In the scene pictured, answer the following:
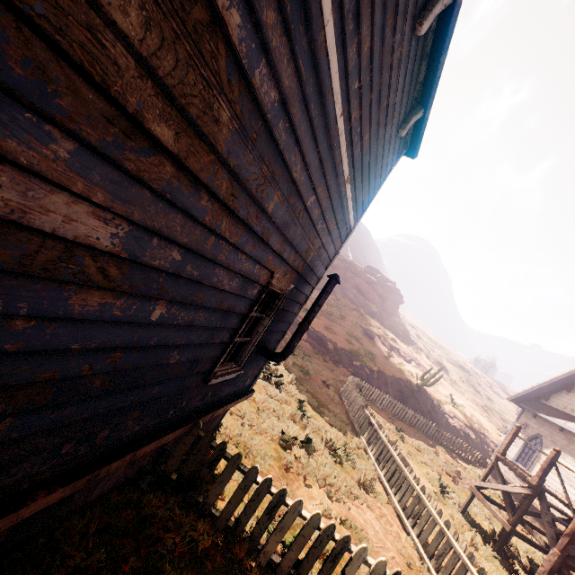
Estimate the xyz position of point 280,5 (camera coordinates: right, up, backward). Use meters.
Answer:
(-0.04, 1.62, -1.65)

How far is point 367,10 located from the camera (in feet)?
7.72

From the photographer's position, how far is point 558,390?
16500 mm

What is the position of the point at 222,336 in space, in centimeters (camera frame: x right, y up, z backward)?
(-78, -59, -345)

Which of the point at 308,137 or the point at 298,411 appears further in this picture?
the point at 298,411

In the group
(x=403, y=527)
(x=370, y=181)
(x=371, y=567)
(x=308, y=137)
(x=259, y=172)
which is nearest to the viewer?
(x=259, y=172)

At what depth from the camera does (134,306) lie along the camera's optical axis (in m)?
1.97

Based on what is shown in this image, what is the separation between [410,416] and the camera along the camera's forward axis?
61.3 ft

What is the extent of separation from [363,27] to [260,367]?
208 inches

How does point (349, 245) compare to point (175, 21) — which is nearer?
point (175, 21)

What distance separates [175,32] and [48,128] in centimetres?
69

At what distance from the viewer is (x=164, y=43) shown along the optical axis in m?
1.25

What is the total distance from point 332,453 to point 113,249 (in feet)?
27.8

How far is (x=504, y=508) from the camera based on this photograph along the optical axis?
385 inches

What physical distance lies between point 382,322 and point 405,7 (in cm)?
4310

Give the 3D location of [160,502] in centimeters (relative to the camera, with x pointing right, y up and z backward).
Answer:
(-166, -282, -376)

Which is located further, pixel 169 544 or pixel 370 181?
pixel 370 181

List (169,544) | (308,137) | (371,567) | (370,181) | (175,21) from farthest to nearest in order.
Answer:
(370,181)
(371,567)
(169,544)
(308,137)
(175,21)

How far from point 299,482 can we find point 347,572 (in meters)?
2.33

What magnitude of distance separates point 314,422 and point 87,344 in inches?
347

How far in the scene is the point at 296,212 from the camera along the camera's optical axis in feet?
10.9

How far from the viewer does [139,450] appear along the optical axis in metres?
3.01

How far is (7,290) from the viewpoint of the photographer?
127 cm
